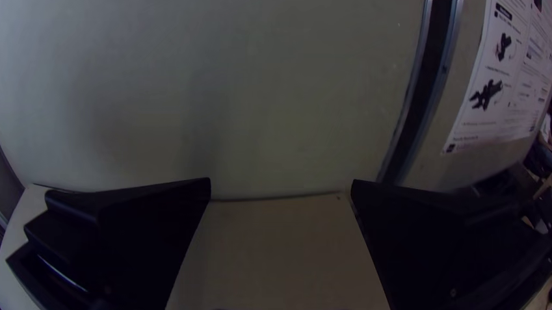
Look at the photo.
estimated depth of the dark upright post at column 422, row 77: 40.0 centimetres
pixel column 371, row 269 distance from viewpoint: 41.0 centimetres
distance from camera to pixel column 188, row 15: 29.5 centimetres
pixel column 318, row 299 z distance from camera: 36.9 centimetres
